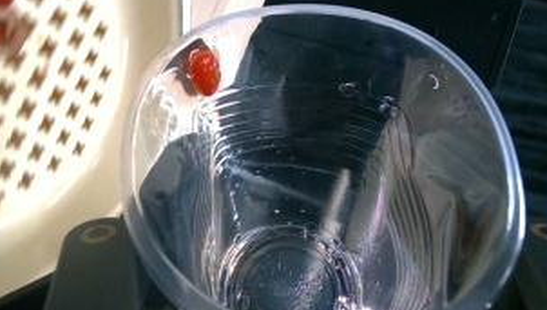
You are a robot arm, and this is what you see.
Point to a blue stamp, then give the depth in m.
Not in the image
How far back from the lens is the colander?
About 0.138 m
